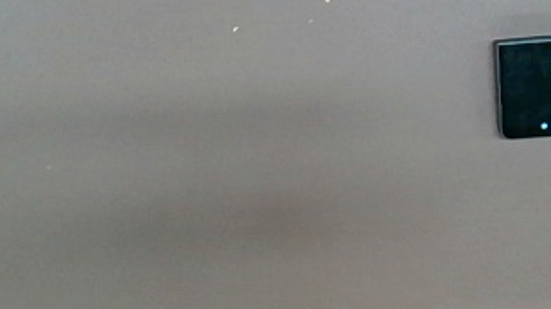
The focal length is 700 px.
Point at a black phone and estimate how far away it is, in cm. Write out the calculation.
Pixel: (541, 85)
Opposite edges: (538, 36), (542, 134)
Size in pixels = sqrt((542 - 538)**2 + (134 - 36)**2) = 98 px
Actual size ~ 8.2 cm
Depth = focal length * actual size / size in pixels = 700 * 8.2 / 98 = 58.6 cm
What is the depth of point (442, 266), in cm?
61.4
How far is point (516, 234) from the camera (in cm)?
60.7
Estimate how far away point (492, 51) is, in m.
0.58
